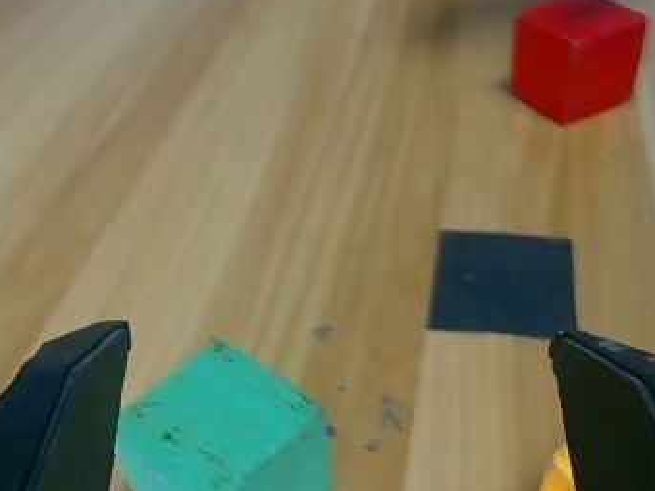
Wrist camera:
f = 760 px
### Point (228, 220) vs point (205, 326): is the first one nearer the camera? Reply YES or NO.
NO

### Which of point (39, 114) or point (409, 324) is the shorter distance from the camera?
point (409, 324)

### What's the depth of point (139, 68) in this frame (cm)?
43.6 centimeters

